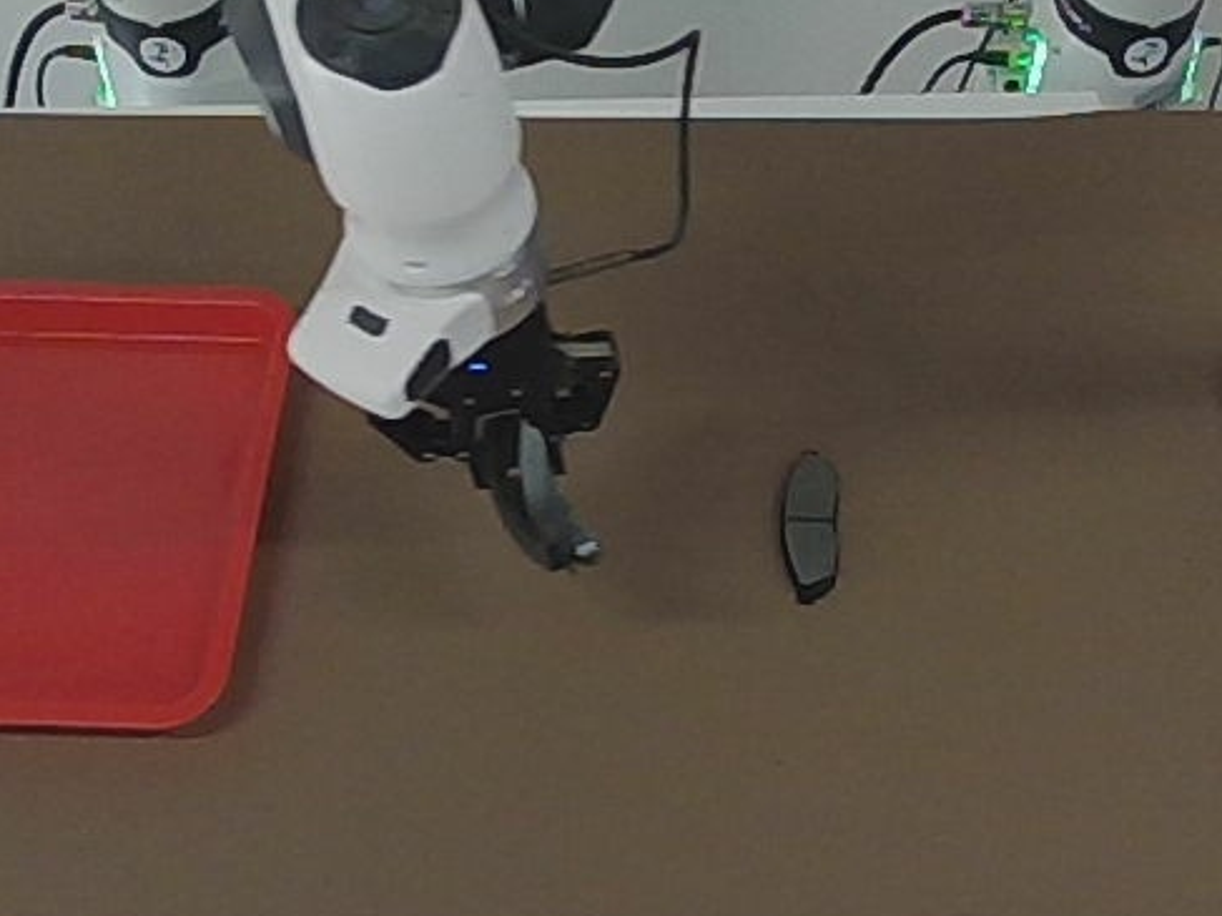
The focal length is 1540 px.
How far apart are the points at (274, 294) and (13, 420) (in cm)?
19.8
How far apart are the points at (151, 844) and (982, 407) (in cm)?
61.1
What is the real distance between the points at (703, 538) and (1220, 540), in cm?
34.3
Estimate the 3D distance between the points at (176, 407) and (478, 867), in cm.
39.5
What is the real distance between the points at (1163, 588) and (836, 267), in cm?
33.6
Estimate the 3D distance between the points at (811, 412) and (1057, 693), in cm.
25.5
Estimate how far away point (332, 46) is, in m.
0.604
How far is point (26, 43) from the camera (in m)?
1.437
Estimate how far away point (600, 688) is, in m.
0.951
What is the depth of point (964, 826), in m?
0.906
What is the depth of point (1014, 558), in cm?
101.4
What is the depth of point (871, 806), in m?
0.912
